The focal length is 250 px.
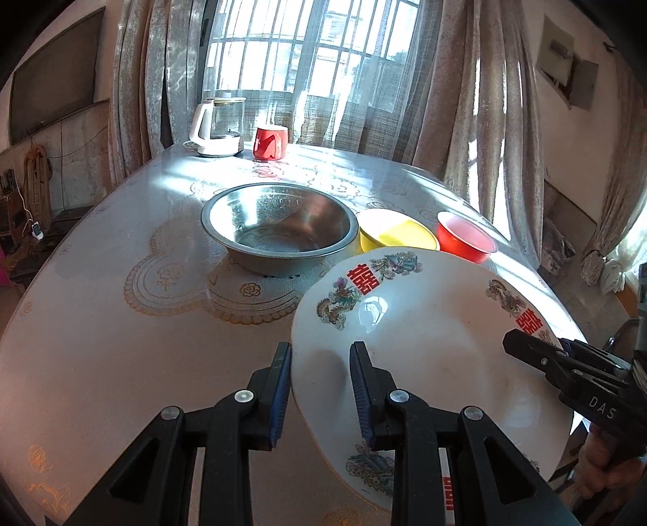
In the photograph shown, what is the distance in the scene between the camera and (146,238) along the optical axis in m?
0.274

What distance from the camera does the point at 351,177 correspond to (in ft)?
1.879

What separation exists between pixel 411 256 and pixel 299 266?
110mm

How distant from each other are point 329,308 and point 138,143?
1.254 meters

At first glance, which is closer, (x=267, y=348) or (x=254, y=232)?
(x=267, y=348)

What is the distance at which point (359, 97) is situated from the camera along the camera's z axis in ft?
2.910

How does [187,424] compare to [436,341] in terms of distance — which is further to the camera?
[436,341]

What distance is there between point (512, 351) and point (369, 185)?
0.506 m

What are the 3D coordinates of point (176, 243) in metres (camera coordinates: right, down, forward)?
(-0.186, -0.050, 0.277)

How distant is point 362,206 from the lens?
44.7 centimetres

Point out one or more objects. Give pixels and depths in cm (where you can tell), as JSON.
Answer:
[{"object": "red bowl", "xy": [465, 239]}, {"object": "red mug", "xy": [270, 143], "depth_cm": 53.3}, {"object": "round table", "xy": [121, 324], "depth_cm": 17.8}, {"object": "yellow bowl", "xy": [396, 235], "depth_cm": 35.9}, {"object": "glass kettle", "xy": [218, 126]}, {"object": "white plate", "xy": [425, 344], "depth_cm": 16.2}]

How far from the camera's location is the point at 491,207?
90.2cm

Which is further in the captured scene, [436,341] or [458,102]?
[458,102]

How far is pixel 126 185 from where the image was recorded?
39.3 centimetres

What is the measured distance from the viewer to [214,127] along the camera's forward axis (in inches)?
21.07

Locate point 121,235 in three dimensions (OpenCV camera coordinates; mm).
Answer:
(-290, -68, 270)

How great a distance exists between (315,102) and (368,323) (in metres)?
1.094

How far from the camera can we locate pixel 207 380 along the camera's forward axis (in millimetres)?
165
